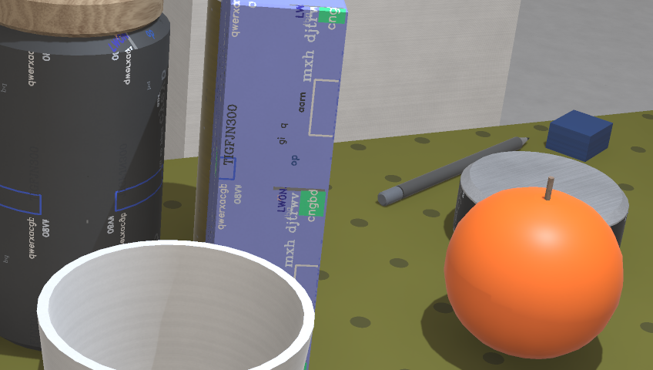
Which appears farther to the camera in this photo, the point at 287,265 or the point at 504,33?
the point at 504,33

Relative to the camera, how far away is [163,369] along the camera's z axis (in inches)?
15.57

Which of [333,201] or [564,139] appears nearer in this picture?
[333,201]

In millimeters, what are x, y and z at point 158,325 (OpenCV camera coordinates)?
(-52, 44, 390)

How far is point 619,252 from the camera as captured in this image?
20.96 inches

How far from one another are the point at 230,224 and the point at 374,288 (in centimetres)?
15.7

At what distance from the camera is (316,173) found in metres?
0.44

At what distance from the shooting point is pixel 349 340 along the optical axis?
1.793 ft

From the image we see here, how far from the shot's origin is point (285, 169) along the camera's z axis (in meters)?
0.44

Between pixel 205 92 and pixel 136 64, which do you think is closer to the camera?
pixel 136 64

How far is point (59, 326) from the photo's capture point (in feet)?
1.18

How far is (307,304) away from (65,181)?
0.508ft

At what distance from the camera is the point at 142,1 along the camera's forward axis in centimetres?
46.5

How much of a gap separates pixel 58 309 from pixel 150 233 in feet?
0.52

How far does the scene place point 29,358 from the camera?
510 millimetres

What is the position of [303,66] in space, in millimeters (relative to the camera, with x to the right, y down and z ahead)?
(-8, -40, 422)

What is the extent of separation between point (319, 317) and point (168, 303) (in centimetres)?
18.1

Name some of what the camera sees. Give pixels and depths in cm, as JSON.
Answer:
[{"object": "block", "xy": [579, 135], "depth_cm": 74.6}]
